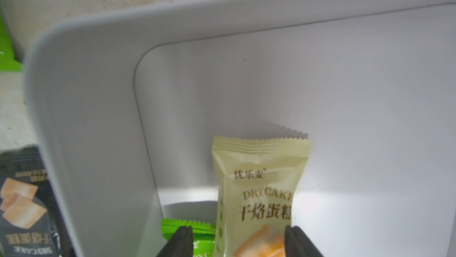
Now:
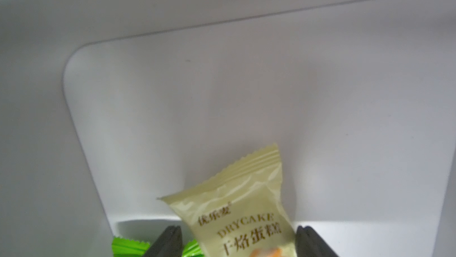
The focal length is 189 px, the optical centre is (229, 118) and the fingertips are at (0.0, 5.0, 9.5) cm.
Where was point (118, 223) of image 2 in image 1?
[168, 206]
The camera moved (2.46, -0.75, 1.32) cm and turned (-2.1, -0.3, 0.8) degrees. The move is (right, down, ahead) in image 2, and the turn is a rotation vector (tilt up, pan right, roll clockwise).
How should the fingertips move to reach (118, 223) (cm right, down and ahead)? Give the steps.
In image 1: (168, 206)
Lens distortion: small
With the camera's turn undone = (168, 206) rotated by (2.1, 0.3, -0.8) degrees = (171, 198)
Shift in x = 171 - 118 = 53 px
Pixels from centre = 171 - 229 = -58 px
Depth = (focal length * move right - pixels from centre * move ahead) / shift = (189 * 2.46 - (-58) * 1.32) / 53 = (464.94 - (-76.56)) / 53 = 541.5 / 53 = 10.2 cm
Right of the camera ≈ -6.0 cm
Down from the camera ≈ 5.3 cm
Offset = (right, down, depth) - fingertips = (-6.0, 5.3, 10.2) - (0.0, 5.0, 9.5) = (-6.0, 0.3, 0.7) cm
Would closing now pinch that exact spot? no
